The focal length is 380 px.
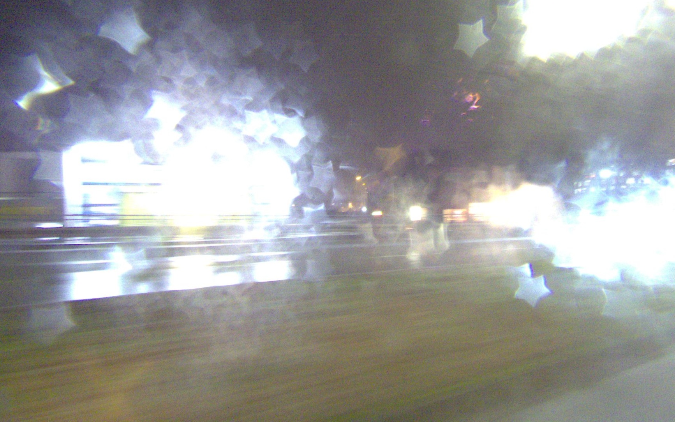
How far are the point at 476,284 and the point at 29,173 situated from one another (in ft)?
83.8

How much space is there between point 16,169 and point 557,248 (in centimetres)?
2695

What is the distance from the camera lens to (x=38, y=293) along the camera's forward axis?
11.1m

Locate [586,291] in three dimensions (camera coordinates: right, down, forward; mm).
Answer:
(4065, 1255, 6209)

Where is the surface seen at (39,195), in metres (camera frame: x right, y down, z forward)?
(-17.01, -0.85, 22.15)

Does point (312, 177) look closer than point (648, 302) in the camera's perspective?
No

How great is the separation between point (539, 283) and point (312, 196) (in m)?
11.1

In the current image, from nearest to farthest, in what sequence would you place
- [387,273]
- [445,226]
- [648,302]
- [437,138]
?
[648,302]
[437,138]
[387,273]
[445,226]

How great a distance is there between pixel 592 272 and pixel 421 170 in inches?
1038

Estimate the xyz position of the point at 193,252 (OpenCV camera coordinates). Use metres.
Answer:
(-4.83, 1.34, 12.92)

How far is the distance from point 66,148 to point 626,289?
1034 inches

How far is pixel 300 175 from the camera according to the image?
17.4 m

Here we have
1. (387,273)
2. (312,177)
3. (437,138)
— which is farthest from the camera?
(312,177)

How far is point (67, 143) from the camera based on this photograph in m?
22.5

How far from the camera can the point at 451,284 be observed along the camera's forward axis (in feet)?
22.8

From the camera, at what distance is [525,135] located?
8474mm

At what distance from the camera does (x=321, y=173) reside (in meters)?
17.9

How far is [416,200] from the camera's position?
114 ft

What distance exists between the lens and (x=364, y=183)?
17.4m

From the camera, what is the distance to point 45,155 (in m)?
22.5

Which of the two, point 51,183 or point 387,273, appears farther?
point 51,183

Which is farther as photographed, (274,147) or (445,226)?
(445,226)

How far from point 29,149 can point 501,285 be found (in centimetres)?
2600
